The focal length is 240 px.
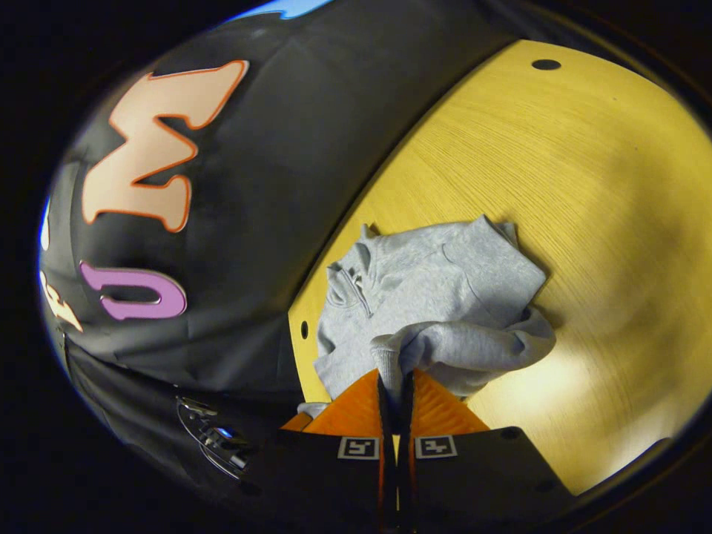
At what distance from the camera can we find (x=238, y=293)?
22.47 inches

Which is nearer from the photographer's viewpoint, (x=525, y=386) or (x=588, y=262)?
(x=588, y=262)

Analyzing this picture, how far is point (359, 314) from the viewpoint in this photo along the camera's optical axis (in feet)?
1.318

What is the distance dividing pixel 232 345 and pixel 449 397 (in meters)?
0.791

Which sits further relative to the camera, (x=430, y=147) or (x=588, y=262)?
(x=430, y=147)

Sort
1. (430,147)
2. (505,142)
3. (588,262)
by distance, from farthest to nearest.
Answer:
(430,147)
(505,142)
(588,262)

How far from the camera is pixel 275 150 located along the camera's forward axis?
0.319 metres

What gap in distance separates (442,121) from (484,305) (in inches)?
14.16

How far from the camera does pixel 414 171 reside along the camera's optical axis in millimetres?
367

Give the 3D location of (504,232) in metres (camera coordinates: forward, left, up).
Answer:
(0.204, -0.148, 0.041)

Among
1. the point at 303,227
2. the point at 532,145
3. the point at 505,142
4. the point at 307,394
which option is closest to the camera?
the point at 532,145

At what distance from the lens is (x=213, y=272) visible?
48.5 cm

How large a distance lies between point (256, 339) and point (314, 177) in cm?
62.5

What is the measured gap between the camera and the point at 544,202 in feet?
0.591

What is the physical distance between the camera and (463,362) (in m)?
0.124

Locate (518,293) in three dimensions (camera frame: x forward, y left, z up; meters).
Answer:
(0.166, -0.136, -0.025)

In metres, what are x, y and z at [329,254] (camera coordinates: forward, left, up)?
(0.567, 0.064, 0.035)

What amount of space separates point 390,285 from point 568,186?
27.0 centimetres

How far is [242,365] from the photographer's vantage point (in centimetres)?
73.8

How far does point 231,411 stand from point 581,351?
1117 mm

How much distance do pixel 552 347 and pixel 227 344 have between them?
0.837 m

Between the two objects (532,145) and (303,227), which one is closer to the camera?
(532,145)

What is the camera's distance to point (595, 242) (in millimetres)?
130
